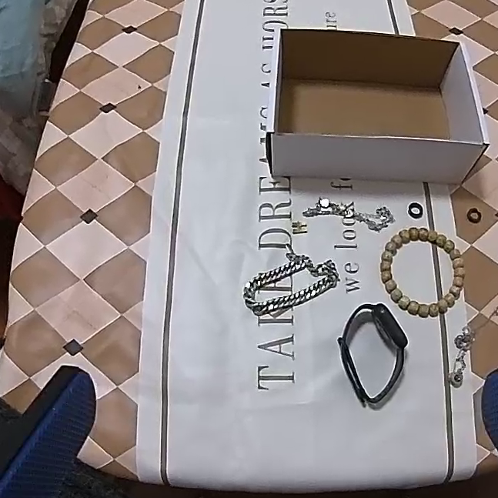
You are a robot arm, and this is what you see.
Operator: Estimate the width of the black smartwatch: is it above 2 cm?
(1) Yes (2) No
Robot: (1)
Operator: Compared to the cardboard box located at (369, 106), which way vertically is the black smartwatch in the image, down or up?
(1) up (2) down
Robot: (2)
